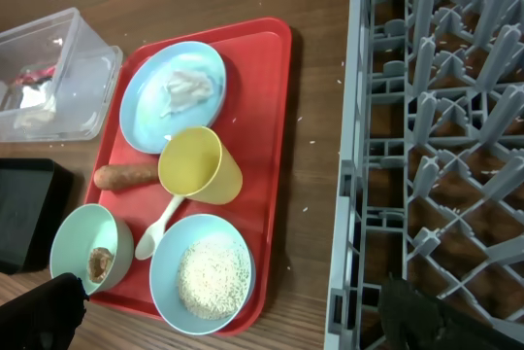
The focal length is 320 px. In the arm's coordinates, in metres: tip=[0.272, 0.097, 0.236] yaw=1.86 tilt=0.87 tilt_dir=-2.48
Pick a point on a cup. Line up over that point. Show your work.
Cup: pixel (199, 171)
Spot straight below the gripper: (331, 294)
Offset right in the picture ≈ -0.133 m
Offset up in the picture ≈ 0.136 m
Picture right, in the arm's axes = (cos(yaw), sin(yaw)) = (cos(1.86), sin(1.86)) = (-0.285, 0.958)
Picture up, in the arm's axes = (-sin(yaw), cos(yaw)) = (-0.958, -0.285)
Move = offset right * picture right + offset up * picture up = -0.133 * (-0.285, 0.958) + 0.136 * (-0.958, -0.285) = (-0.092, -0.166) m
Goal = tip + move = (0.272, 0.097) + (-0.092, -0.166) = (0.180, -0.069) m
Length of the move = sqrt((-0.092)^2 + (-0.166)^2) = 0.190 m
Lined up to begin with (within 0.02 m)? 0.190 >= 0.02, so no
